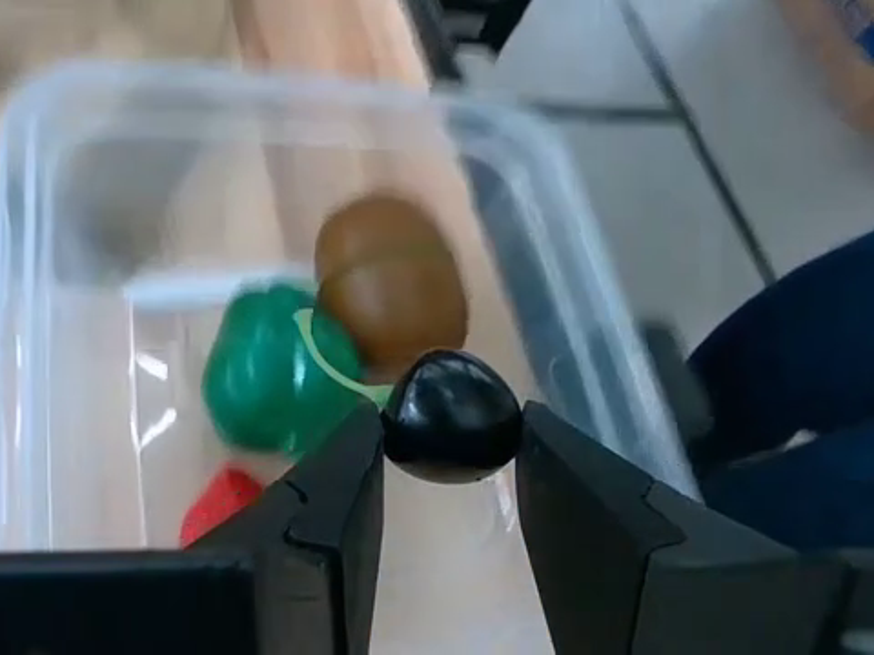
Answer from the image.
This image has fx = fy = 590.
<question>If the photo were read like a map with north at the top, which of the matte brown ball or the glossy dark berry would be further south?</question>
<answer>the glossy dark berry</answer>
<question>If this photo were flipped top-to-bottom, which side of the matte brown ball would the tupperware be on: right or left?</question>
<answer>left</answer>
<question>If this photo were printed as a transparency, would the tupperware appear on the right or left when viewed face-up?</question>
<answer>left</answer>
<question>Starting a slow upward pan at the bottom of the picture, which would a viewer see before the other: the matte brown ball or the glossy dark berry?</question>
<answer>the glossy dark berry</answer>
<question>Cutting a taut straight cable from the camera to each object, which object, the tupperware or the matte brown ball, gets the longer cable?</question>
<answer>the matte brown ball</answer>
